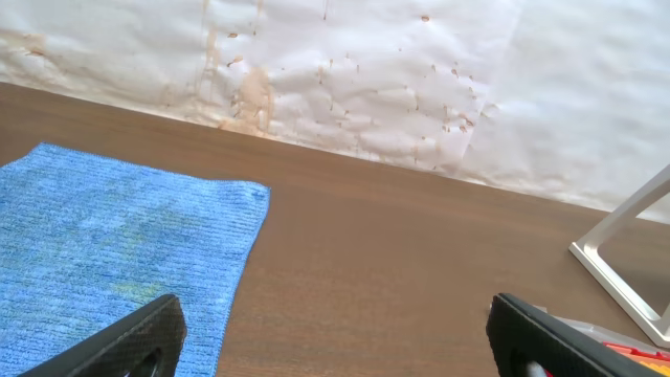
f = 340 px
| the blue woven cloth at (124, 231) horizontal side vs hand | Left. |
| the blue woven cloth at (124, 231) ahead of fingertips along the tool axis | 20 centimeters. |
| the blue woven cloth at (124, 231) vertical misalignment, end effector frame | Down 11 centimeters. |
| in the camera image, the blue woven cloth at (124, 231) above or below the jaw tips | Above. |
